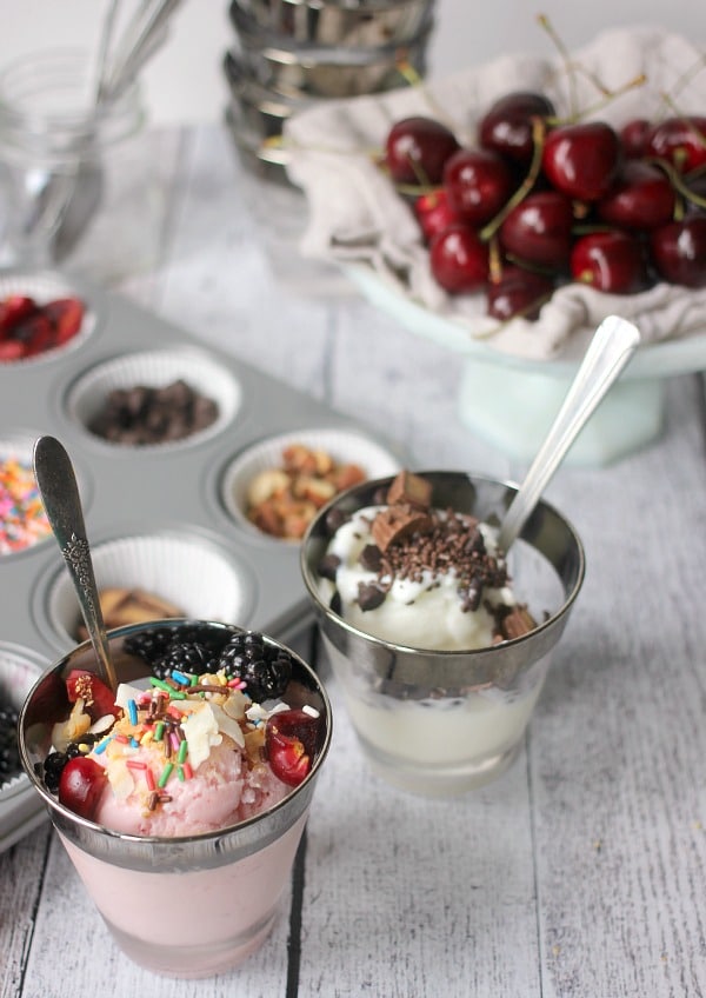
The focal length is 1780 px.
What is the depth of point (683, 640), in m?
0.65
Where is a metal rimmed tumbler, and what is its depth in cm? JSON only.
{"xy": [178, 866], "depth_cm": 48.8}
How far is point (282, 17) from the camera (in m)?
0.75
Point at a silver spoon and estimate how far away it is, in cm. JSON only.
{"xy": [72, 540], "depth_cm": 53.2}
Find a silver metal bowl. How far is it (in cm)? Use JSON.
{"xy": [328, 68], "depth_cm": 75.8}
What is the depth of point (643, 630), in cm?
65.0
